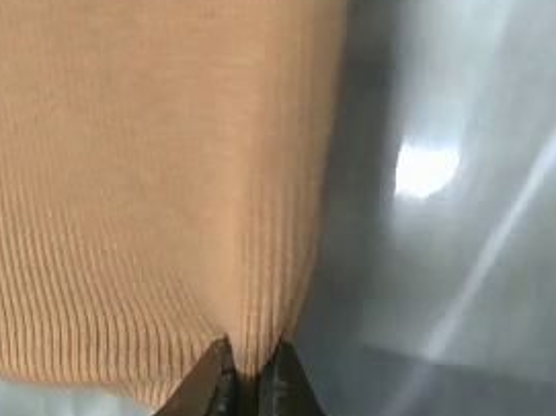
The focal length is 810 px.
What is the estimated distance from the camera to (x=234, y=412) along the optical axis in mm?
117

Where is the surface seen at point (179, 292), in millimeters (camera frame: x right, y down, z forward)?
(-18, 16, 148)

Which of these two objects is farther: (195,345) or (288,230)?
(195,345)

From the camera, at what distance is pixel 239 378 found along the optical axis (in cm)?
12.7

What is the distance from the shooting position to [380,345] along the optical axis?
0.459ft

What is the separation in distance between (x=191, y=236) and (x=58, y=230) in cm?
2.9

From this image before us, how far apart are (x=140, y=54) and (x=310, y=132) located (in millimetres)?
34

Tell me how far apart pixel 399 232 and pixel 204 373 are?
1.54 inches

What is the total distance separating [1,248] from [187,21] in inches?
2.48

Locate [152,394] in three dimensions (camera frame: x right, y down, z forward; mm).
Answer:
(-25, 37, 157)

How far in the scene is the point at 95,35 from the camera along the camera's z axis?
5.55 inches

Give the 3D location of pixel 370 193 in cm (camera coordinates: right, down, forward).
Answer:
(1.5, -0.2, 13.3)

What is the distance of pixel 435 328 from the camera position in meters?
0.13

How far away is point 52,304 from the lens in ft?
0.52

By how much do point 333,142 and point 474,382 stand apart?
4.7 centimetres

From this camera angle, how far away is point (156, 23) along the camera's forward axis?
13.5 cm

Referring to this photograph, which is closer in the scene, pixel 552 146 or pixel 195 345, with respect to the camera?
pixel 552 146

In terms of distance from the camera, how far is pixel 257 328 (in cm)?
13.4

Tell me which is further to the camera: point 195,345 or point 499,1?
point 195,345

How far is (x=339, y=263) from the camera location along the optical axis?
14.0 cm
